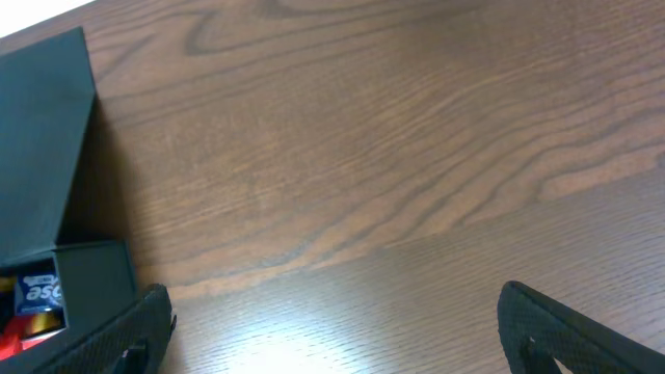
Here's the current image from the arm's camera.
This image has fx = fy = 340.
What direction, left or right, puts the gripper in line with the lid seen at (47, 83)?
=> left
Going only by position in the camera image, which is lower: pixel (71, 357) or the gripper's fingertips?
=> pixel (71, 357)
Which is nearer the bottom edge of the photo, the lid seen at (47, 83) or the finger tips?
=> the finger tips
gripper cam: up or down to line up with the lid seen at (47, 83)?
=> up
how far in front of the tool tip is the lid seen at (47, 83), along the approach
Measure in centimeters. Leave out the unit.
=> 31.4
